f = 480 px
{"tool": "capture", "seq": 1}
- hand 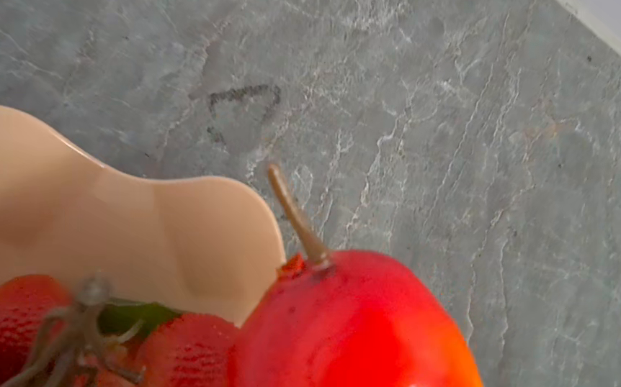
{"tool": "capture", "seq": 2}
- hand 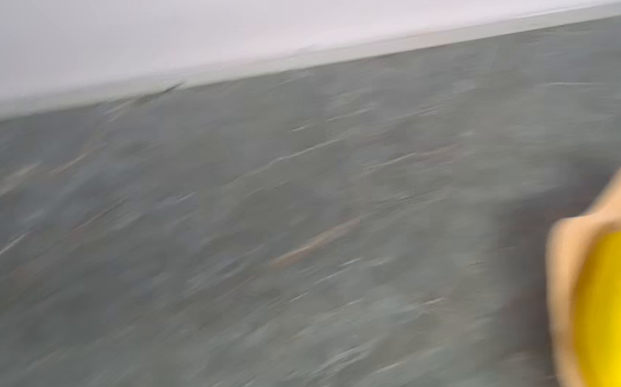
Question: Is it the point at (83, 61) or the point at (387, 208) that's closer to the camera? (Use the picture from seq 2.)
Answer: point at (387, 208)

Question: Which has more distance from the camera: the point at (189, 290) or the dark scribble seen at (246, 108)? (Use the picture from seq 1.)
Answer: dark scribble seen at (246, 108)

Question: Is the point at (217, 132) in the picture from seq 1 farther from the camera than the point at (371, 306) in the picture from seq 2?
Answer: No.

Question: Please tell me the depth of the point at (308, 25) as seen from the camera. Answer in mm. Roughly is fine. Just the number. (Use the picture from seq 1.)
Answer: 307

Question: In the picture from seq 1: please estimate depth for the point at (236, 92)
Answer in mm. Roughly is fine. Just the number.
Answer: 284

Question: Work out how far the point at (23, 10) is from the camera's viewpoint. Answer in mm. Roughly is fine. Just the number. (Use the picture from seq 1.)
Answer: 278

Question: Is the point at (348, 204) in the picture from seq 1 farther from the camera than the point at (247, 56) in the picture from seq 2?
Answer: No.

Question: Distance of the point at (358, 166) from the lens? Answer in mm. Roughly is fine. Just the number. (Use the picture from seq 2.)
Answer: 434

